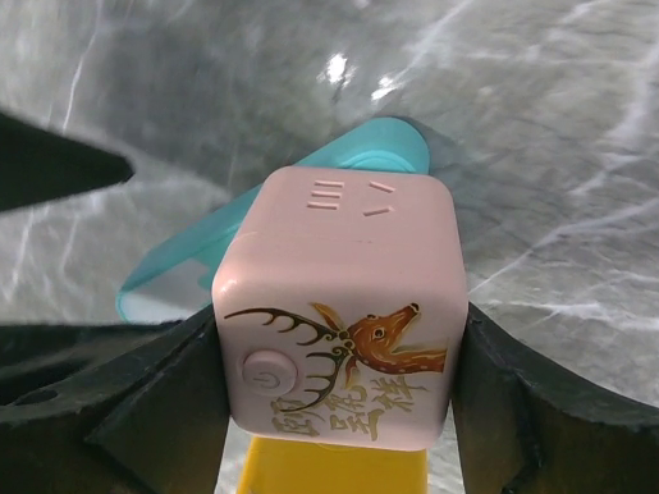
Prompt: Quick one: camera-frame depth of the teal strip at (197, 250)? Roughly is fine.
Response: 18 centimeters.

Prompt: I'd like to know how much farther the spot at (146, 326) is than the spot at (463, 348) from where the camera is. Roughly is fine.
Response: 6 centimeters.

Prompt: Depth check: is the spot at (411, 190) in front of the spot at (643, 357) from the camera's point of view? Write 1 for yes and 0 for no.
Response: 1

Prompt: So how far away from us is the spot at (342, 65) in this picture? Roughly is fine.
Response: 18 centimeters.

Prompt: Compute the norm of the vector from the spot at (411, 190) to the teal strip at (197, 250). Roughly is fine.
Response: 8 centimeters.

